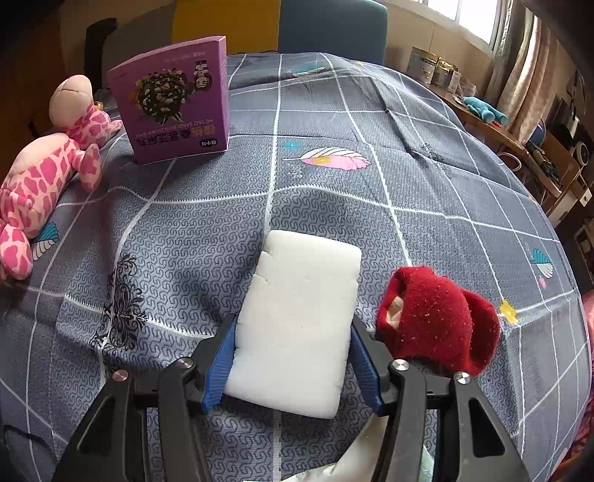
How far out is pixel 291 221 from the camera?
0.160m

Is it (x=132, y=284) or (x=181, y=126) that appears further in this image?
(x=181, y=126)

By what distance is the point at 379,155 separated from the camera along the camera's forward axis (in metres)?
0.218

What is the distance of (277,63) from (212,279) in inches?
21.19

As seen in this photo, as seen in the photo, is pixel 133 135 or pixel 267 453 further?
pixel 133 135

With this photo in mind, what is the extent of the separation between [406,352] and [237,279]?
104 millimetres

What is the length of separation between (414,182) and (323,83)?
0.262 metres

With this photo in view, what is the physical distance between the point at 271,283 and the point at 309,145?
16.8 centimetres

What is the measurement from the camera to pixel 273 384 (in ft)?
0.301

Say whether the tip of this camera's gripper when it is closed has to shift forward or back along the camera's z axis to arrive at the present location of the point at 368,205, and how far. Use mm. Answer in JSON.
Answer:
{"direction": "forward", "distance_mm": 46}

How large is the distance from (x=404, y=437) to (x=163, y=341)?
115 mm

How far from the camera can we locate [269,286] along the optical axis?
116 mm

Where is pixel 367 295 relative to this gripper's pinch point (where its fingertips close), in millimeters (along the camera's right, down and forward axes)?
(45, -14, 4)

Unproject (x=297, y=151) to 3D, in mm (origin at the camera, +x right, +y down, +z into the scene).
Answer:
(6, -108, 209)

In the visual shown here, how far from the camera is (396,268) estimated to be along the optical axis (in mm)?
145

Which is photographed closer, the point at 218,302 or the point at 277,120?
the point at 218,302

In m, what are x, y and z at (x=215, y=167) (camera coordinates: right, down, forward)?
(-0.070, -0.085, 0.189)

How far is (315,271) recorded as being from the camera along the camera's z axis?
119mm

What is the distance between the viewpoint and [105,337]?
0.315 ft

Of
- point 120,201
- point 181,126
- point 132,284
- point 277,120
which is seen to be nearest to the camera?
point 132,284

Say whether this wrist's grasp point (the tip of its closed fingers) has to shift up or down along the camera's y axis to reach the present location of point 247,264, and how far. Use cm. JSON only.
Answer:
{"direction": "up", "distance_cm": 3.3}

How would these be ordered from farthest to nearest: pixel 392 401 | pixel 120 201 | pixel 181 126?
pixel 181 126 → pixel 120 201 → pixel 392 401

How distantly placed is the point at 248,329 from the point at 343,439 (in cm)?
7.6

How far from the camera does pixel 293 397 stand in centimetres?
8.9

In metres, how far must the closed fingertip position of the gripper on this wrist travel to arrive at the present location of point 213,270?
0.058

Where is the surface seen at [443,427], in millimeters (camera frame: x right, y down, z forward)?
(54, 60, 50)

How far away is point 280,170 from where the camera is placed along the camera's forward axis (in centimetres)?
19.0
